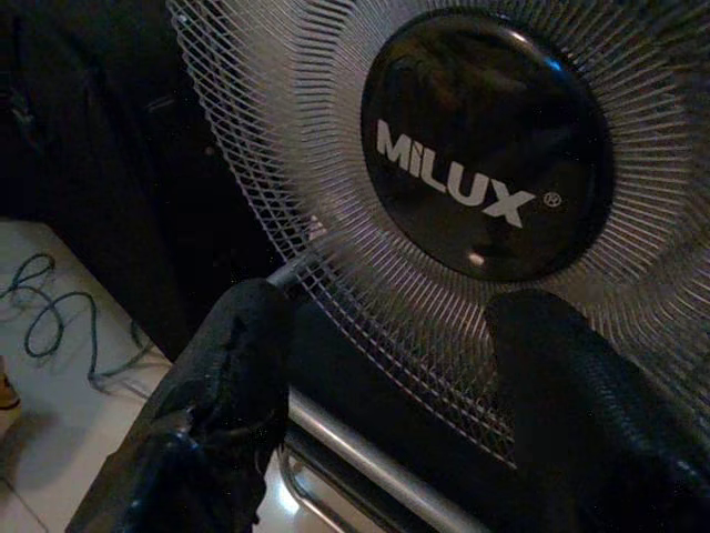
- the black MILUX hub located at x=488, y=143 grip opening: 9 cm
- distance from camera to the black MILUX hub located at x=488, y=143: 14 cm
